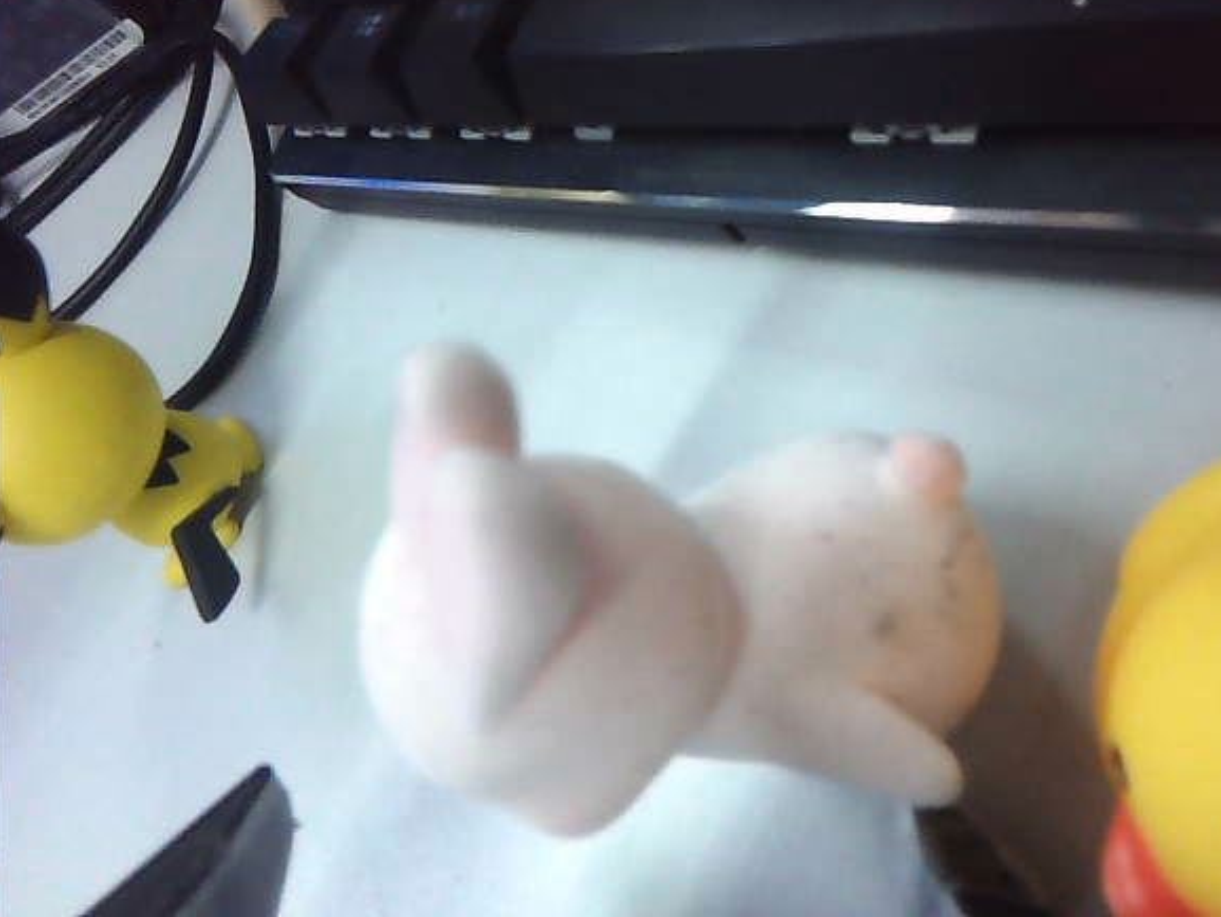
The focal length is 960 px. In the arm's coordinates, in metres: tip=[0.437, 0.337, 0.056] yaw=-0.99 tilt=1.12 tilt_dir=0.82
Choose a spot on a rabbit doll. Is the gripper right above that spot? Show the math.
Rabbit doll: pixel (651, 624)
Spot straight below the gripper: (591, 780)
Error right in the image ≈ 0.015 m
Error up in the image ≈ 0.009 m
Image right, in the arm's axes = (cos(yaw), sin(yaw)) = (cos(-0.99), sin(-0.99)) = (0.549, -0.836)
Image up, in the arm's axes = (-sin(yaw), cos(yaw)) = (0.836, 0.549)
Move = error right · image right + error up · image up = 0.015 · (0.549, -0.836) + 0.009 · (0.836, 0.549) = (0.016, -0.008) m
Goal = tip + move = (0.437, 0.337) + (0.016, -0.008) = (0.453, 0.329) m
Distance to move = √(0.016² + (-0.008)²) = 0.018 m
Lined up (within 0.02 m)? 0.018 < 0.02, so yes
